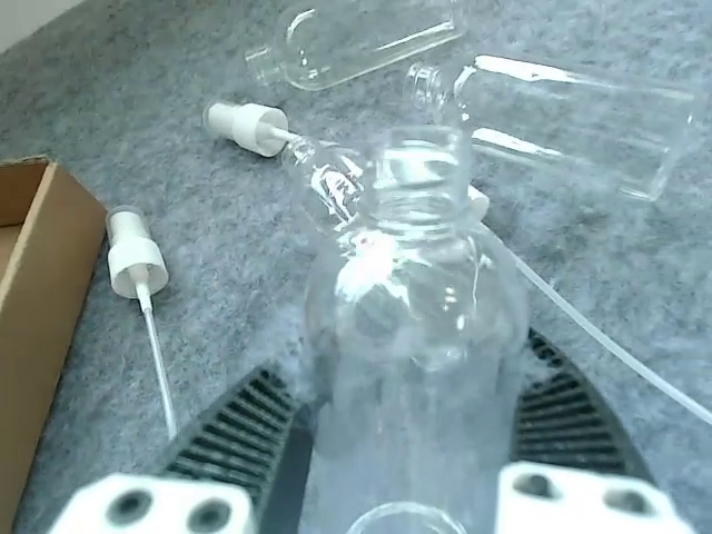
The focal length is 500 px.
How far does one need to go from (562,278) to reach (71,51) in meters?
0.337

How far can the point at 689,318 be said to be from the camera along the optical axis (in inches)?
6.91

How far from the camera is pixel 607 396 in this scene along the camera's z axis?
0.169 m

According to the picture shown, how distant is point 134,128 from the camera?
28.5cm

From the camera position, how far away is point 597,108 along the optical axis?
0.225 metres

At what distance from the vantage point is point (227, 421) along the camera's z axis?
9.9 centimetres

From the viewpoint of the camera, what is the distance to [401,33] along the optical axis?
274 mm

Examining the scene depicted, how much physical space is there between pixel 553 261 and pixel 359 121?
11.7 cm

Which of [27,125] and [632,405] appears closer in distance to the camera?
[632,405]

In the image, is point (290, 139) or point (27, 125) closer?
point (290, 139)

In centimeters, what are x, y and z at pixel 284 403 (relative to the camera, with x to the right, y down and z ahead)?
(-1.5, 2.9, 10.6)

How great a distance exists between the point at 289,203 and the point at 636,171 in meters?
0.150

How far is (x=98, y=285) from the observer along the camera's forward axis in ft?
0.779

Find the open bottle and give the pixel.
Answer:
(411, 288)

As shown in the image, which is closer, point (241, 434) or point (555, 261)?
point (241, 434)

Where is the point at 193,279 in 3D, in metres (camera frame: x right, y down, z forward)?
(-0.074, 0.006, 0.228)

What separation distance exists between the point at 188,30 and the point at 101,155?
100mm

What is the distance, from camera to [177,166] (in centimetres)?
26.4
